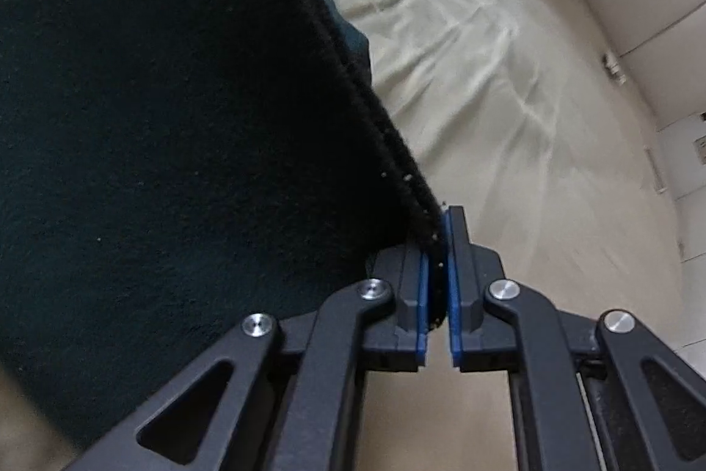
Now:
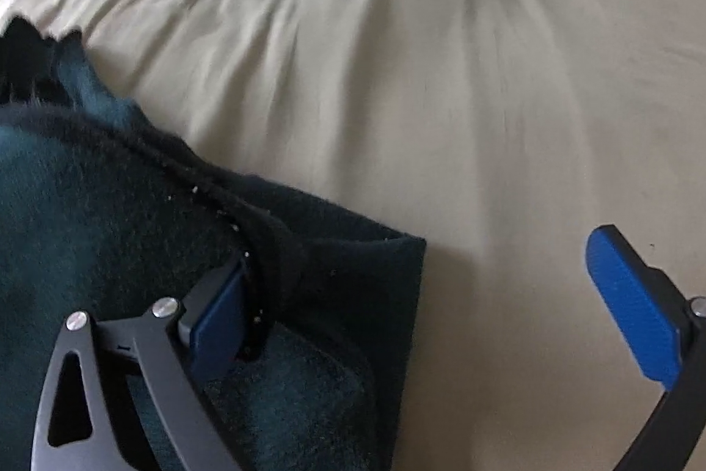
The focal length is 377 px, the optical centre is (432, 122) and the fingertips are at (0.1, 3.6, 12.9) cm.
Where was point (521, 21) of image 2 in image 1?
[532, 170]
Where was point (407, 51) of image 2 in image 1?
[474, 139]
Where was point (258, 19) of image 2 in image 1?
[412, 55]
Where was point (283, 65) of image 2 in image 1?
[416, 93]
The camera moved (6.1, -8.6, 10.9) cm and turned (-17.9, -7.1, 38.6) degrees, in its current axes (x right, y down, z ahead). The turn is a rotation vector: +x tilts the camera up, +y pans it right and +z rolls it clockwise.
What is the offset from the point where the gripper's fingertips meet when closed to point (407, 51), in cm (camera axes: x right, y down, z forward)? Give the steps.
In image 1: (474, 139)
Lens distortion: small
Corrected for the turn = (474, 139) rotated by (17.9, 7.1, -38.6) degrees = (483, -22)
Shift in x = 483 - 407 = 76 px
Pixels from centre = 483 - 432 = 51 px
Depth = (focal length * move right - pixels from centre * move ahead) / shift = (377 * 6.1 - 51 * 10.9) / 76 = (2299.7 - 555.9) / 76 = 1743.8 / 76 = 22.9 cm
Right of the camera = (x - centre x) * depth / focal length = (407 - 432) * 22.9 / 377 = -1.5 cm
Down from the camera = (y - centre y) * depth / focal length = (51 - 122) * 22.9 / 377 = -4.3 cm
Offset = (right, down, depth) - fingertips = (-1.5, -4.3, 22.9) - (0.1, 3.6, 12.9) = (-1.6, -7.9, 10.0) cm
Between the fingers? no
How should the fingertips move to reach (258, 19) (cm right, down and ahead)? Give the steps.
In image 1: (412, 55)
Lens distortion: too large to triangulate
Depth ≈ 21.7 cm
Right of the camera ≈ -11.2 cm
Down from the camera ≈ -6.6 cm
Offset = (right, down, depth) - fingertips = (-11.2, -6.6, 21.7) - (0.1, 3.6, 12.9) = (-11.3, -10.2, 8.8) cm
Between the fingers? no
